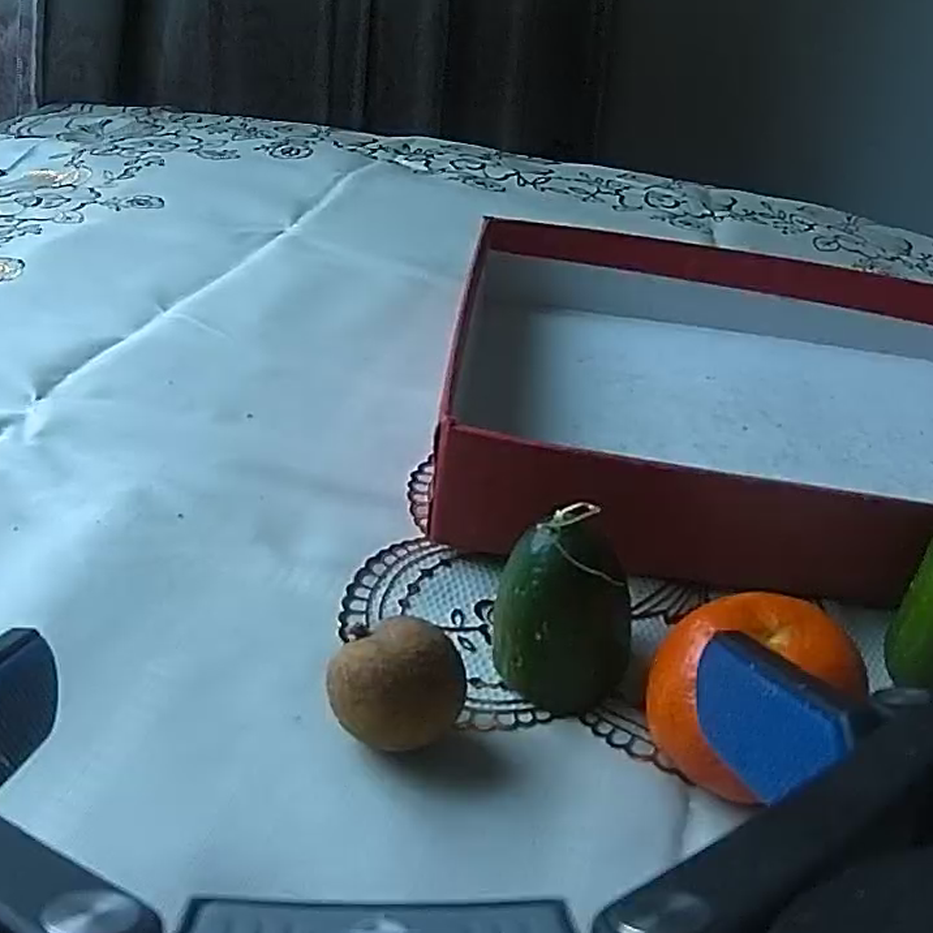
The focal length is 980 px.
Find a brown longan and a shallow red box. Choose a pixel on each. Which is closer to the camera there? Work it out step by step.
Brown longan: at (395, 683), depth ≈ 17.7 cm
Shallow red box: at (875, 546), depth ≈ 21.7 cm
Comparison: 17.7 < 21.7
Closer: brown longan
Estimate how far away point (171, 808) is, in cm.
16.6
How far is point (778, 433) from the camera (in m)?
0.310
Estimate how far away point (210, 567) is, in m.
0.230
